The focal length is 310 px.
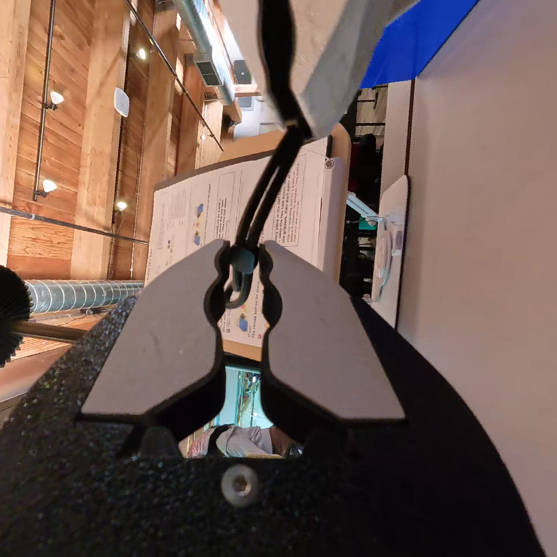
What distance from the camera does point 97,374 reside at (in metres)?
0.067

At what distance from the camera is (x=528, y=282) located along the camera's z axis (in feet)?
0.621

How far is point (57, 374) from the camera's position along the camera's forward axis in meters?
0.066

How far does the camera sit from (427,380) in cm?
7.5

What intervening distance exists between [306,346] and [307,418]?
1.7 cm

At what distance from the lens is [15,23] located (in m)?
2.053

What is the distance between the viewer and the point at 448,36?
0.323 metres

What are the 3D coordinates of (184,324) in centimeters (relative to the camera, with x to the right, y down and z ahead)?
(-2.6, 1.2, 8.2)

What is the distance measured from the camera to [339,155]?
16.12 inches

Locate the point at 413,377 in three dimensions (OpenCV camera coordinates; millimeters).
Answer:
(30, 22, 75)

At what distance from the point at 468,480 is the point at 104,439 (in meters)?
0.065

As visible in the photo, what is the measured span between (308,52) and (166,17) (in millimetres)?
6148

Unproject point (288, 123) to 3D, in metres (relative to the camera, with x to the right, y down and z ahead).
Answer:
(0.003, -0.059, 0.119)

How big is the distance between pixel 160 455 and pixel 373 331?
5.8 centimetres

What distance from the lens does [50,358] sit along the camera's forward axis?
90.22 inches

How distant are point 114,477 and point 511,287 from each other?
227 millimetres

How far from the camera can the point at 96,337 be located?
0.075 metres

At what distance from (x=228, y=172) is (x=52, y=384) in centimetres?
49.1
